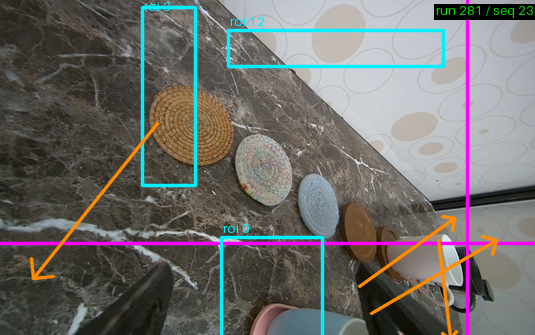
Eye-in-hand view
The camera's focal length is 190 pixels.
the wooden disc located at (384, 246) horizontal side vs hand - right
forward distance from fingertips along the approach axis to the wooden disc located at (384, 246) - 23.7 cm
